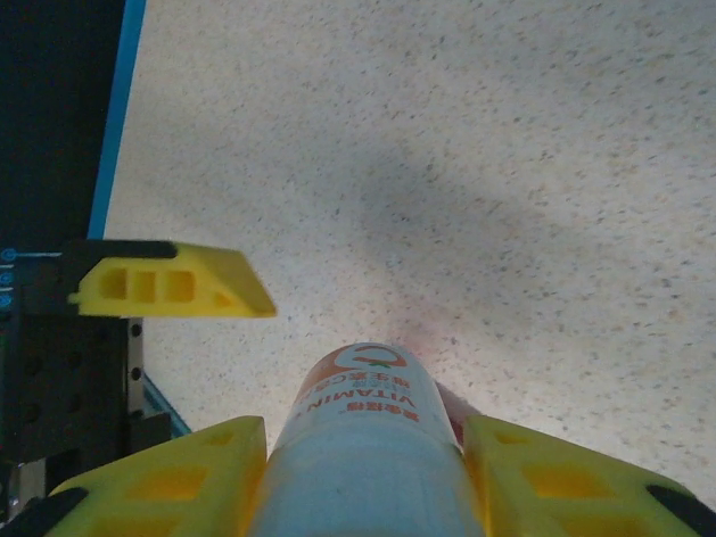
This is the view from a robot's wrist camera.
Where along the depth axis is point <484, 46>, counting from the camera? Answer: 27.9 centimetres
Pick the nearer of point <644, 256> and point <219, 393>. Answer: point <644, 256>
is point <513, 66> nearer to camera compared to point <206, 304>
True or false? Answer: false
